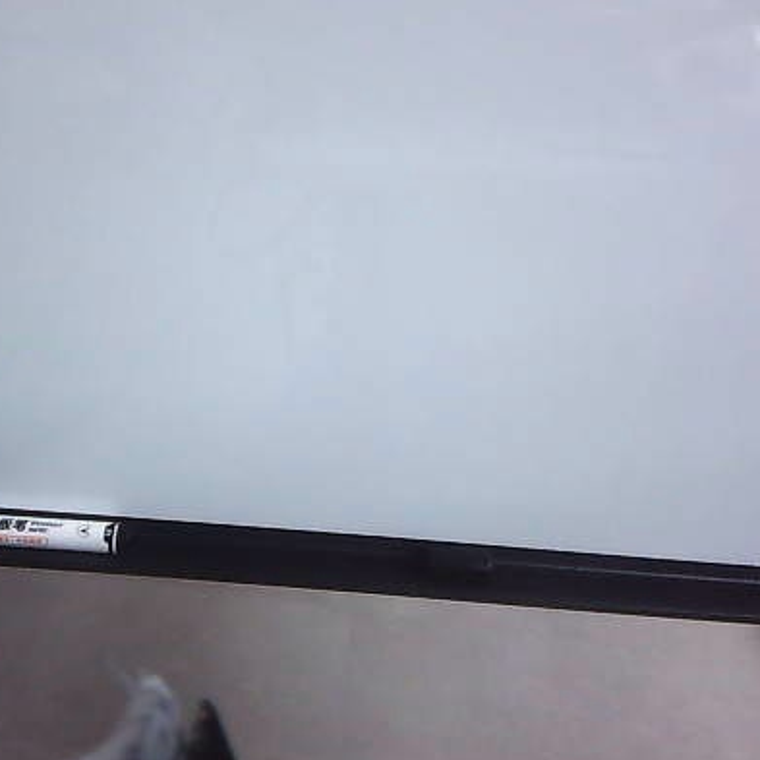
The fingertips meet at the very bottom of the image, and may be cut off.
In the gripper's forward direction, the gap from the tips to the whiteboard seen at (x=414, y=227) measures 0.29m.
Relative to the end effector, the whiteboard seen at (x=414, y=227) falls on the right.
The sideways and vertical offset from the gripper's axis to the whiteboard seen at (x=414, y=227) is 0.07m right and 0.04m down.
